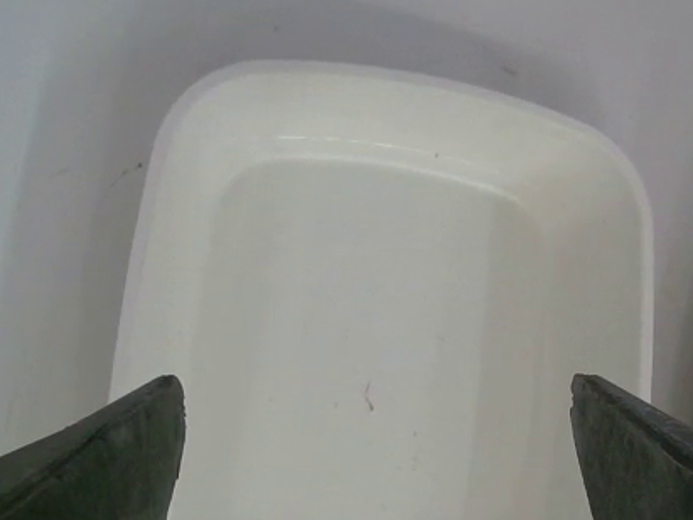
viewer distance to the spot at x=483, y=48	44.8 centimetres
lens-to-spot at x=208, y=350 distance	38.9 centimetres
depth to the spot at x=34, y=449	10.3 centimetres
the spot at x=37, y=147 depth	39.1 centimetres
depth reading for the spot at x=494, y=232	42.9 centimetres
the spot at x=24, y=36 distance from lens	39.9 centimetres
the spot at x=381, y=210 depth from viewpoint	41.9 centimetres
